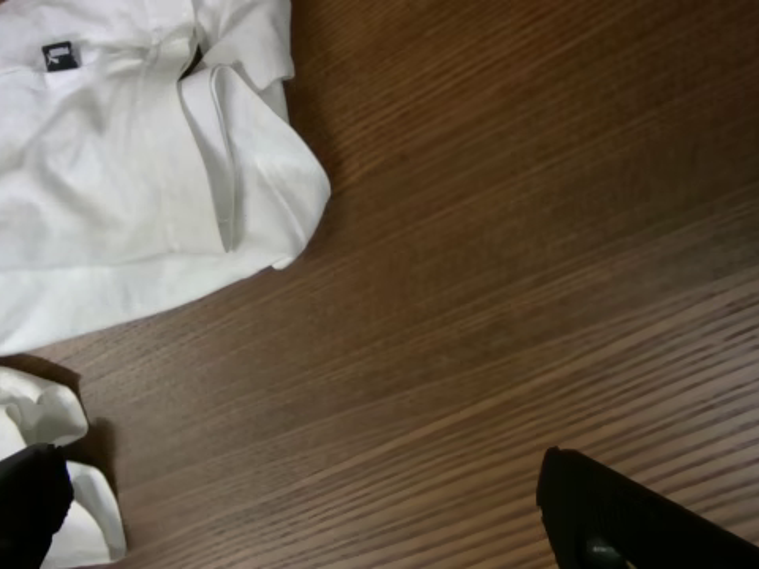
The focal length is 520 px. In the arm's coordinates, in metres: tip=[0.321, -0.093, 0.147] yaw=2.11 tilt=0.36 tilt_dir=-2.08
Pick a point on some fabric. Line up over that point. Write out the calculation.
Fabric: at (35, 203)
Spot straight below the gripper: (365, 317)
Error right in the picture ≈ -0.181 m
Error up in the picture ≈ 0.054 m
Picture right, in the arm's axes = (cos(yaw), sin(yaw)) = (cos(2.11), sin(2.11)) = (-0.513, 0.858)
Picture up, in the arm's axes = (-sin(yaw), cos(yaw)) = (-0.858, -0.513)
Move = error right · picture right + error up · picture up = -0.181 · (-0.513, 0.858) + 0.054 · (-0.858, -0.513) = (0.047, -0.183) m
New position = tip + move = (0.321, -0.093) + (0.047, -0.183) = (0.368, -0.276) m
Length of the move = √(0.047² + (-0.183)²) = 0.189 m
Lined up before moving (within 0.02 m)? 0.189 ≥ 0.02, so no
